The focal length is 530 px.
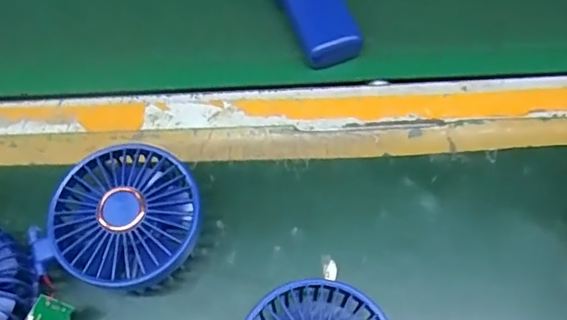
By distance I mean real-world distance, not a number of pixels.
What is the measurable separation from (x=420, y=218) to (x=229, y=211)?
127mm

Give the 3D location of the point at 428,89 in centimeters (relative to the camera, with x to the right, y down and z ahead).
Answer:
(10.9, -5.2, 39.6)

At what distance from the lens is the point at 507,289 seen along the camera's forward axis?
0.330 meters

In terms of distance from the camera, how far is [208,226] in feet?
1.155

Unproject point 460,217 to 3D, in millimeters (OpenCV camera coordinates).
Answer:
(118, 38, 351)

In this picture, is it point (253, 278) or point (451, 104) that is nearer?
point (253, 278)

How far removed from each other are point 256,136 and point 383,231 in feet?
0.359

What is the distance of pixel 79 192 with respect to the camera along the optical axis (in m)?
0.335

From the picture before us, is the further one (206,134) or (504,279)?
(206,134)

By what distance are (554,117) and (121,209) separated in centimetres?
30.8

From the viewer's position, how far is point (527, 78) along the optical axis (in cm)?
40.6

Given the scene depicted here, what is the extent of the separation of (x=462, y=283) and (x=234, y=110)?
0.647ft

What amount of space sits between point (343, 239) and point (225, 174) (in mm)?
92

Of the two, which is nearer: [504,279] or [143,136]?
[504,279]

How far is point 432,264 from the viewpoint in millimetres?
339

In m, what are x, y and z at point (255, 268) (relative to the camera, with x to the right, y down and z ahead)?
(-0.018, 0.070, 0.343)

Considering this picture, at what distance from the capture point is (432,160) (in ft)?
1.225

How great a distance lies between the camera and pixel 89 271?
30.4 cm

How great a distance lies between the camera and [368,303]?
29.6cm

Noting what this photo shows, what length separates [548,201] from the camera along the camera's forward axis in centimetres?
36.0

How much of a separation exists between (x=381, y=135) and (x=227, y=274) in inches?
5.66
